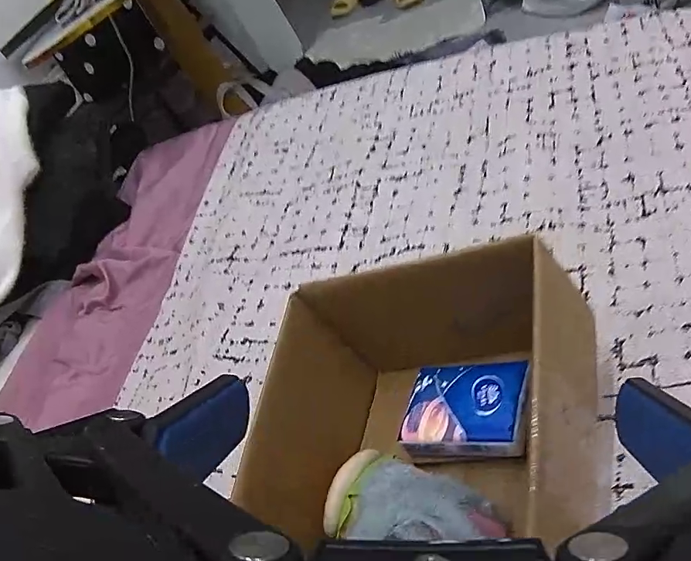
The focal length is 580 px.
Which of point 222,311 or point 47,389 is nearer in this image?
point 222,311

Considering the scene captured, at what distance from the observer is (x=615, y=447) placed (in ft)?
0.917

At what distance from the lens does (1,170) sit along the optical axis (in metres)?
0.690

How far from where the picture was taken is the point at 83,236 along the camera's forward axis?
777mm

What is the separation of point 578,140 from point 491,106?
0.368 feet

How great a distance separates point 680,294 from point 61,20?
1.037 m

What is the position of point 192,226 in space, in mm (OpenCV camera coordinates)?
(-186, -62, 678)

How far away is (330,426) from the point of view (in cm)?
33.6

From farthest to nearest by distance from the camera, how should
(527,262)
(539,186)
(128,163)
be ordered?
(128,163) > (539,186) > (527,262)

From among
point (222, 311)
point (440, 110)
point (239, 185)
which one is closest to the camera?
point (222, 311)

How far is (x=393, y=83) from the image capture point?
2.131 feet

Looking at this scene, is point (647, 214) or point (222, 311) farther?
point (222, 311)

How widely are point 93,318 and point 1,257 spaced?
19.7 cm

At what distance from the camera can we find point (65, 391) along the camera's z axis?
23.37 inches

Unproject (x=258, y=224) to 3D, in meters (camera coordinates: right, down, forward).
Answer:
(-0.091, -0.057, 0.595)

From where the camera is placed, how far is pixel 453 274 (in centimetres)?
28.9

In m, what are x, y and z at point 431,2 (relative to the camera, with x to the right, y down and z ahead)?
(0.275, -0.951, 1.803)

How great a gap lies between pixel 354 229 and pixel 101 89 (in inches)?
49.69

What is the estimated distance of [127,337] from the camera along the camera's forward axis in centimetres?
60.9

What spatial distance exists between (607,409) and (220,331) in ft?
1.075

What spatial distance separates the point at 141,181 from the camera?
0.814 metres

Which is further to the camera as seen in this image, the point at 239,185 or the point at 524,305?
the point at 239,185

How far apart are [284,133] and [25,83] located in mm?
1239
